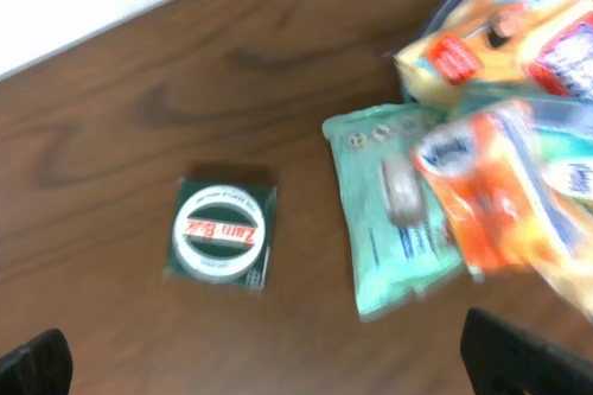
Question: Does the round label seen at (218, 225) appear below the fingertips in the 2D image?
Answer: No.

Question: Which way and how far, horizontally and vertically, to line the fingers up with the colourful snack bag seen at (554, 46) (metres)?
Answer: The move is 0.161 m to the right and 0.067 m up.

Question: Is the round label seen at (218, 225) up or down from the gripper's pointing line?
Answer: In the gripper frame, pointing straight at the round label seen at (218, 225) requires the gripper to move down.

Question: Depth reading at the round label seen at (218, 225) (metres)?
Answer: About 0.242 m from the camera.

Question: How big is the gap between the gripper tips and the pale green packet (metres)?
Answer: 0.153 m, roughly.

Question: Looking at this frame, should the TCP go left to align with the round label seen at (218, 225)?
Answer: Yes.

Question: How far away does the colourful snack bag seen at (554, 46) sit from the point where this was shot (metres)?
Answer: Somewhere near 0.206 m.

